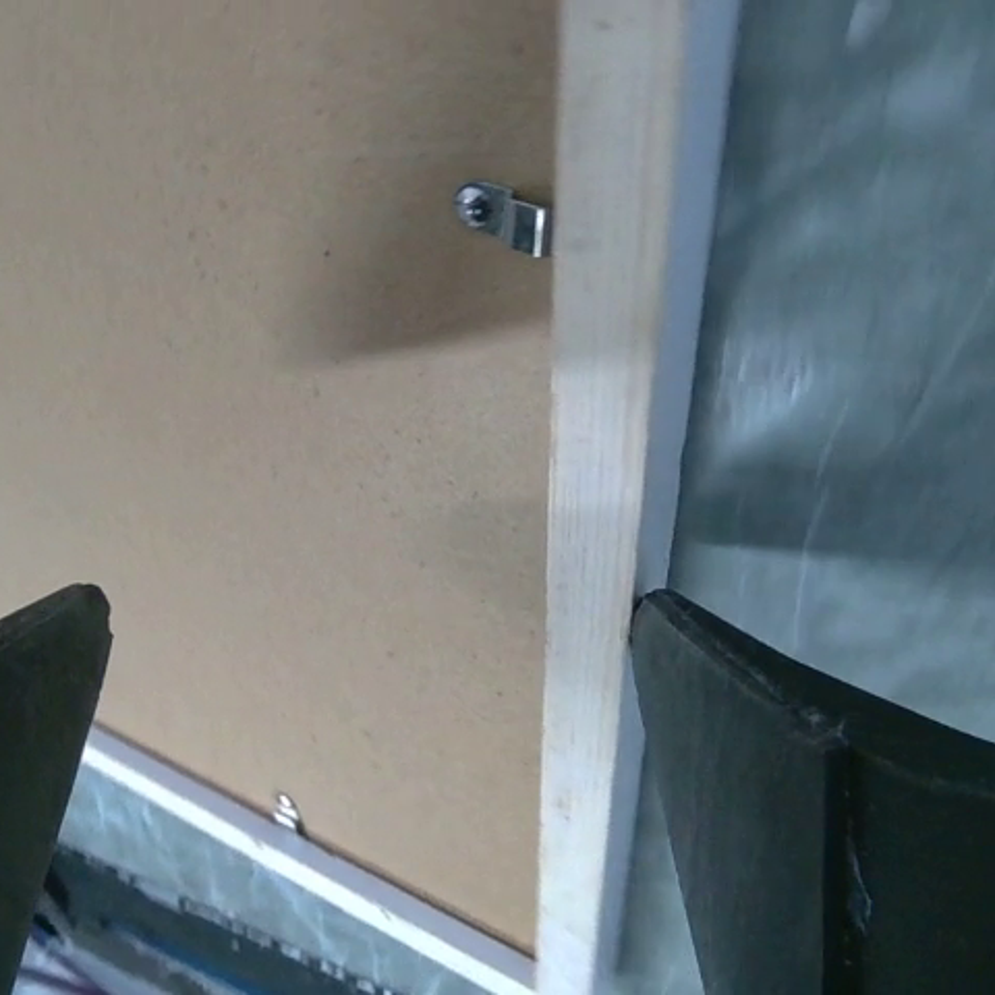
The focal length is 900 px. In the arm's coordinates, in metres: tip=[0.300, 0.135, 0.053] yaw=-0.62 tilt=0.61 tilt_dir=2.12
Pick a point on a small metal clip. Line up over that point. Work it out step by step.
Small metal clip: pixel (498, 216)
Spot straight below the gripper: (475, 495)
Offset right in the picture ~ 0.001 m
Offset up in the picture ~ 0.055 m
Picture right, in the arm's axes = (cos(yaw), sin(yaw)) = (cos(-0.62), sin(-0.62)) = (0.814, -0.581)
Picture up, in the arm's axes = (-sin(yaw), cos(yaw)) = (0.581, 0.814)
Move = offset right * picture right + offset up * picture up = 0.001 * (0.814, -0.581) + 0.055 * (0.581, 0.814) = (0.033, 0.044) m
New position = tip + move = (0.300, 0.135) + (0.033, 0.044) = (0.333, 0.179) m
Distance to move = sqrt(0.033**2 + 0.044**2) = 0.055 m
Lined up before the move (within 0.02 m)? 0.055 >= 0.02, so no
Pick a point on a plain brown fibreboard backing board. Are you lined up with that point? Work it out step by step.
Plain brown fibreboard backing board: pixel (96, 330)
Spot straight below the gripper: (475, 495)
Offset right in the picture ~ -0.101 m
Offset up in the picture ~ 0.009 m
Picture right, in the arm's axes = (cos(yaw), sin(yaw)) = (cos(-0.62), sin(-0.62)) = (0.814, -0.581)
Picture up, in the arm's axes = (-sin(yaw), cos(yaw)) = (0.581, 0.814)
Move = offset right * picture right + offset up * picture up = -0.101 * (0.814, -0.581) + 0.009 * (0.581, 0.814) = (-0.077, 0.066) m
New position = tip + move = (0.300, 0.135) + (-0.077, 0.066) = (0.223, 0.201) m
Distance to move = sqrt((-0.077)**2 + 0.066**2) = 0.101 m
Lined up (within 0.02 m)? 0.101 >= 0.02, so no
